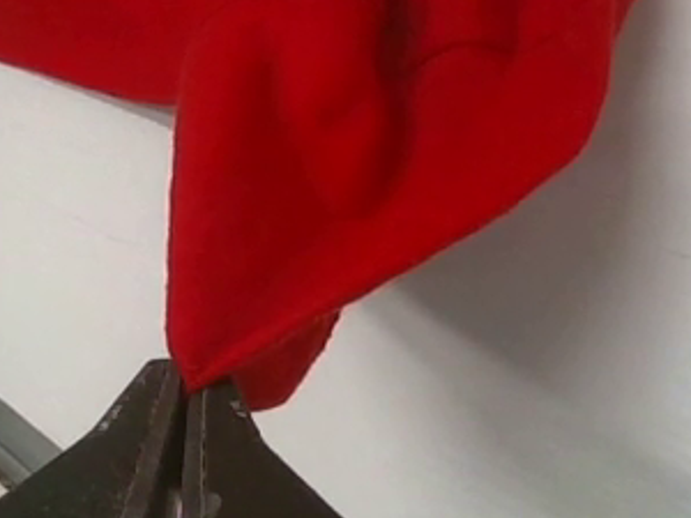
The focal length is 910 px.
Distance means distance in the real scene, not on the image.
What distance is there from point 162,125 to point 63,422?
0.437ft

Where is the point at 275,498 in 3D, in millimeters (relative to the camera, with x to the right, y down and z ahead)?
(-7, 23, 87)

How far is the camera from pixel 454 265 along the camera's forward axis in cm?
27.1

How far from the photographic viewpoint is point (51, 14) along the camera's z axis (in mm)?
399

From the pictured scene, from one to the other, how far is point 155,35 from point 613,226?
0.198 m

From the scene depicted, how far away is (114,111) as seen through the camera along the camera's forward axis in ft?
1.220

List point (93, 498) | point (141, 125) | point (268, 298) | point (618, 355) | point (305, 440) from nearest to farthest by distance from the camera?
point (93, 498) → point (268, 298) → point (618, 355) → point (305, 440) → point (141, 125)

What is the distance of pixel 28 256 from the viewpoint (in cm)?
39.8

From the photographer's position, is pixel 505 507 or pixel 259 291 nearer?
pixel 259 291

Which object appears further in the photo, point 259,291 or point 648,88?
point 648,88

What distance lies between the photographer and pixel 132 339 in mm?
351

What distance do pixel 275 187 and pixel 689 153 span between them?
0.350 ft

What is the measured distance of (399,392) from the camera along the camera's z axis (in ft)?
0.911

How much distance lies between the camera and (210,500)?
8.6cm

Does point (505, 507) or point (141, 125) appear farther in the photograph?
point (141, 125)

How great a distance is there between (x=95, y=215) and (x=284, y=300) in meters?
0.223

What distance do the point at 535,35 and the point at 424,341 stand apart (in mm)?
91

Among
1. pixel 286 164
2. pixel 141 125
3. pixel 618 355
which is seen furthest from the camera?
pixel 141 125

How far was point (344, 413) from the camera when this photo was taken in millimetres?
288

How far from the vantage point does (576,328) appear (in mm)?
248

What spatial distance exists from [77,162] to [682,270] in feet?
0.830

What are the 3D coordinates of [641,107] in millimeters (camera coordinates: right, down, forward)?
(75, -39, 245)

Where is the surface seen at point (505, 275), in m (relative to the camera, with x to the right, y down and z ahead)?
(0.044, 0.005, 0.262)
